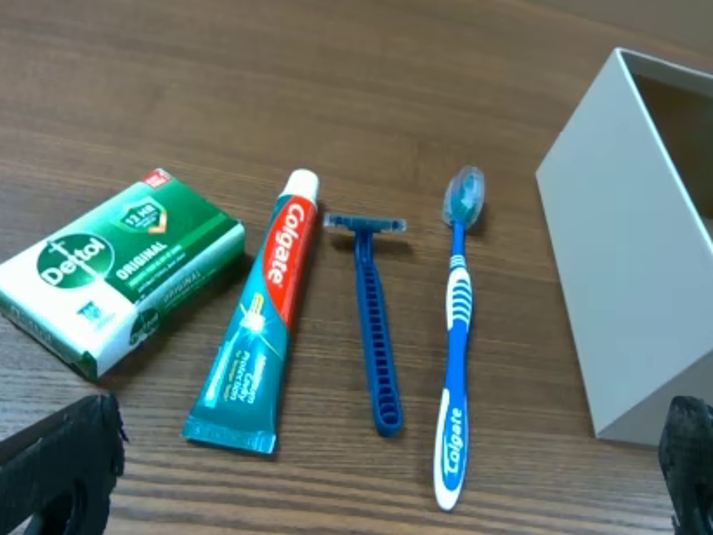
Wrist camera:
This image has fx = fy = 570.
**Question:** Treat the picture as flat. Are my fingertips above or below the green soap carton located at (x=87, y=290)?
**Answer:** Below.

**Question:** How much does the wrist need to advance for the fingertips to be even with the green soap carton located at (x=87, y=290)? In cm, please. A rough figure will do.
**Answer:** 11 cm.

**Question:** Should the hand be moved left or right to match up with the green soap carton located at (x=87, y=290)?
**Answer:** Left.

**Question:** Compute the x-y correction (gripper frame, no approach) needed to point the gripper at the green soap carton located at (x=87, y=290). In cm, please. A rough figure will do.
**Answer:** 12 cm left, then 4 cm down.

